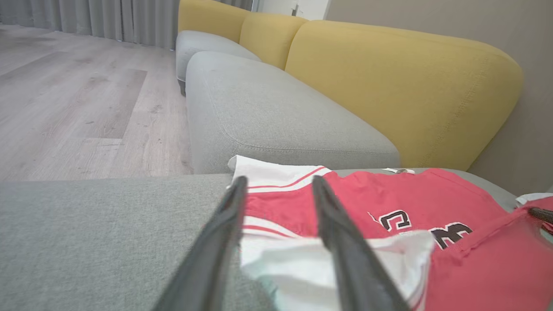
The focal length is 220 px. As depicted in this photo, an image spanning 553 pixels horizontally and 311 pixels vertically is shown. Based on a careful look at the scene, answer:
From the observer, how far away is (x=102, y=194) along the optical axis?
0.643ft

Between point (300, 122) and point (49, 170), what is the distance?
0.79m

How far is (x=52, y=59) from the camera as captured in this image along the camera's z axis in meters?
1.50

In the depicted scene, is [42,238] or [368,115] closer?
[42,238]

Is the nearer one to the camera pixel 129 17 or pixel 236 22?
pixel 236 22

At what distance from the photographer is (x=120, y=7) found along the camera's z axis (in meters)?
2.47

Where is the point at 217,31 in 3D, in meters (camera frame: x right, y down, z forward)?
(-0.604, -1.265, 2.245)

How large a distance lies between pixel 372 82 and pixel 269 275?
83.5cm

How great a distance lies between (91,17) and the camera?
240.6 centimetres

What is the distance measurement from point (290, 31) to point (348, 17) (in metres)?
0.37

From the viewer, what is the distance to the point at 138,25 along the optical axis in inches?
103.25

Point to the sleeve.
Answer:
[296,271]

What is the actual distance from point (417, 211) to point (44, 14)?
3.70 meters

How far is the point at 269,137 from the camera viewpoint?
18.00 inches

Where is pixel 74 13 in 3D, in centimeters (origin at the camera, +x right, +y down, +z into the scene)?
(-224.2, -158.5, 233.0)

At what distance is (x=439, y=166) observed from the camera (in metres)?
0.65

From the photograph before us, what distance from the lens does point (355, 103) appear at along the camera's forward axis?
879 millimetres

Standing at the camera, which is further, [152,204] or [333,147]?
[333,147]
